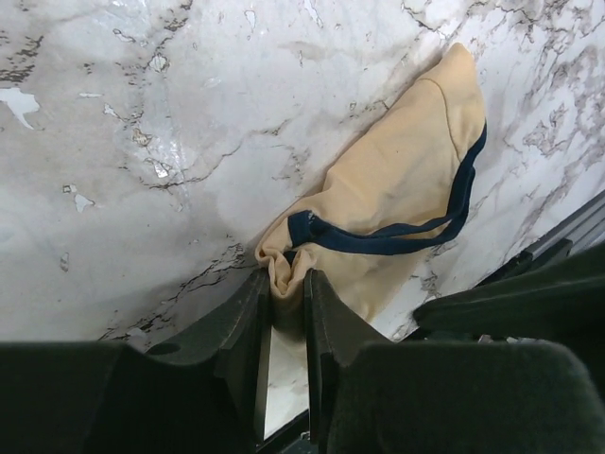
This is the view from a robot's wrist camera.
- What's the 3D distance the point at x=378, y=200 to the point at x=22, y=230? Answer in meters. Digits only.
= 0.129
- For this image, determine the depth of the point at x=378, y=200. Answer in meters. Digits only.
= 0.166
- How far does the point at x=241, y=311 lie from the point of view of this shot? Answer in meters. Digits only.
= 0.096
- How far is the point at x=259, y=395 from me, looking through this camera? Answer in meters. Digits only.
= 0.100
